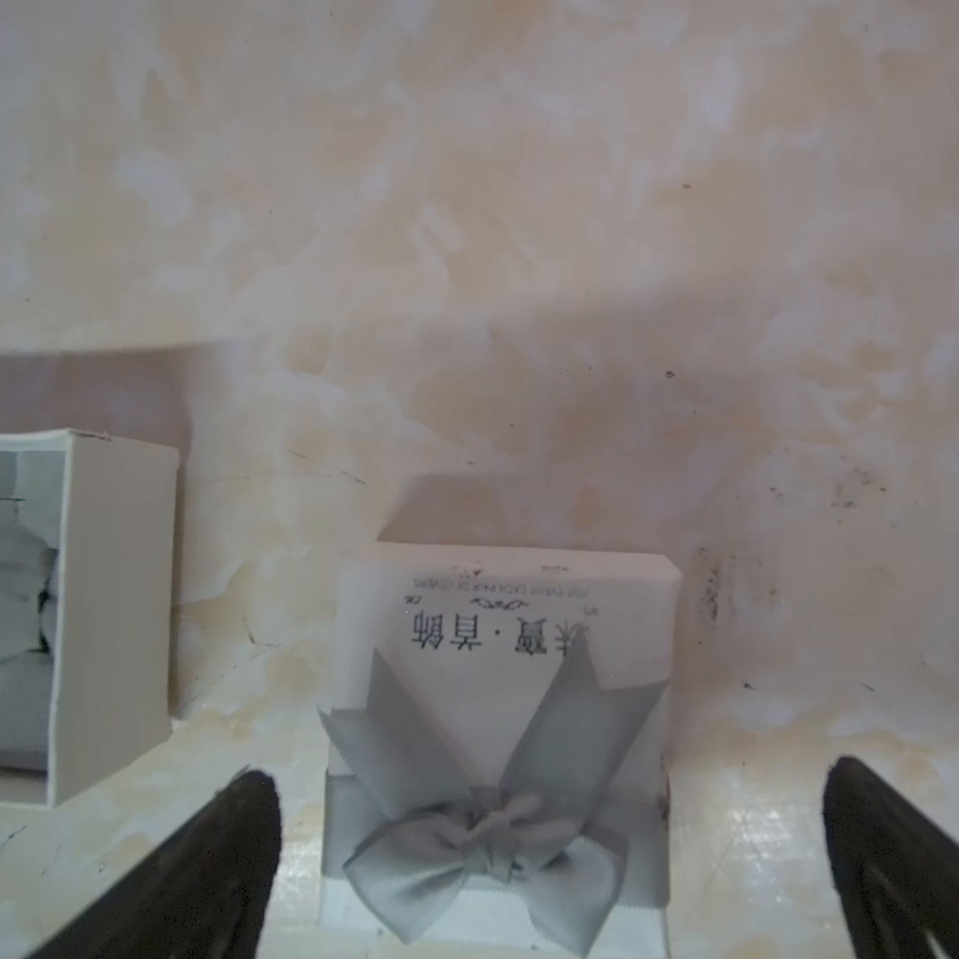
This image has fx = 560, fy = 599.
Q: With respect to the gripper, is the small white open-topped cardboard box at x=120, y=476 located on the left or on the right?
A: Left
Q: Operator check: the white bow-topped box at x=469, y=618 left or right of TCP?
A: Left
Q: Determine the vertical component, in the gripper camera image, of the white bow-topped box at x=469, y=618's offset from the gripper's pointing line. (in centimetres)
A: 1.0 cm up
